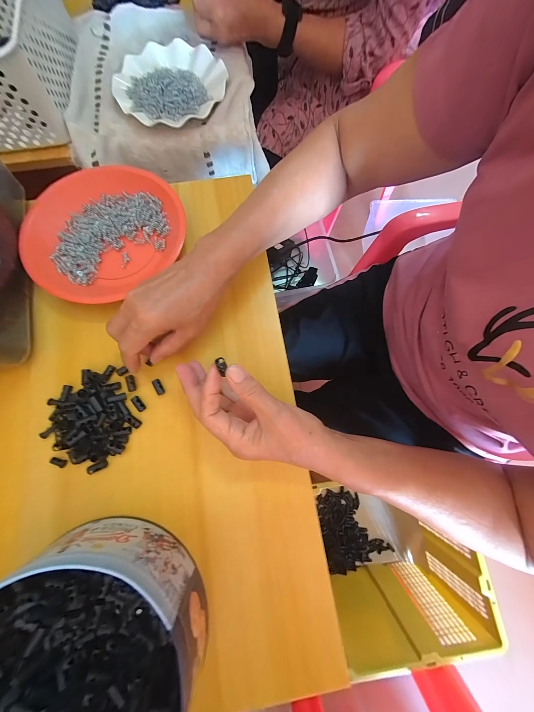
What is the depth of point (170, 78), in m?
0.39
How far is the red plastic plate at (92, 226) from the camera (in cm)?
30.7
